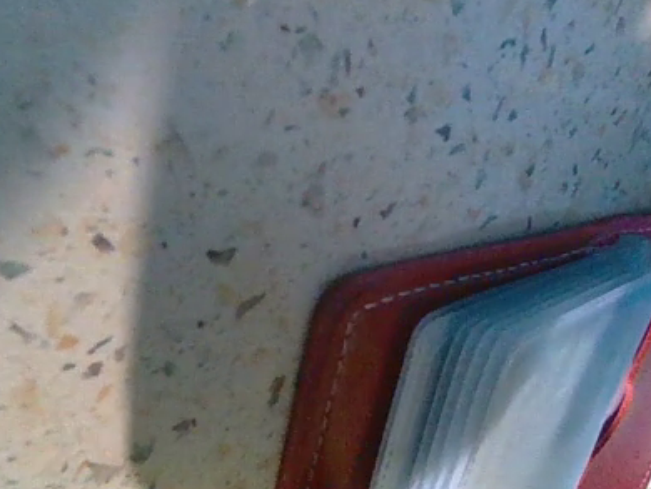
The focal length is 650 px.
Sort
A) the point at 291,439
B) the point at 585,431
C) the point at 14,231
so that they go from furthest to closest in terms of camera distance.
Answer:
the point at 585,431 → the point at 291,439 → the point at 14,231

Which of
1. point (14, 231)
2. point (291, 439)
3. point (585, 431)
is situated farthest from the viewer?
point (585, 431)

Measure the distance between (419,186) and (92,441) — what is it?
0.04m

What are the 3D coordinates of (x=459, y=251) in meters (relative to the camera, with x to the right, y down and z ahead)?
(0.018, 0.001, 0.087)

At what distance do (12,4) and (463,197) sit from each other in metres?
0.06

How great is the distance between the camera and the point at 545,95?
8.8 centimetres

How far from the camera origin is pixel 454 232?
0.09 meters

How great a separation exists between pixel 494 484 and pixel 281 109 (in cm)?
7.7

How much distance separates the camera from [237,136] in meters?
0.06

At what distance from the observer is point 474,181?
0.278 feet

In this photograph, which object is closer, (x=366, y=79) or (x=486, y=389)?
(x=366, y=79)

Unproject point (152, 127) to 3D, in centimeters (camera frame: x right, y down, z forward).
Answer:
(-1.3, -0.9, 5.1)

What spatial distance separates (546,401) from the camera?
104mm

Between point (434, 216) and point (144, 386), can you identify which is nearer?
point (144, 386)

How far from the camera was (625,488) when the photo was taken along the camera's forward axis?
0.649 feet

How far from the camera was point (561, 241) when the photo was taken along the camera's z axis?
0.10m

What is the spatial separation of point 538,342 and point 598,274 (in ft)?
0.07

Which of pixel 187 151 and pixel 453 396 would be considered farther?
pixel 453 396

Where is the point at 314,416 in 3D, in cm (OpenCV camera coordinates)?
(-0.1, 2.1, 7.8)

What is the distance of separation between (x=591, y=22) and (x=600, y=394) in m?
0.07

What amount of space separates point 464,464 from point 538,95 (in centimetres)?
5.2

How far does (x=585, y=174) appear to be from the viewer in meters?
0.11

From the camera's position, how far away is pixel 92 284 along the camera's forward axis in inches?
2.08
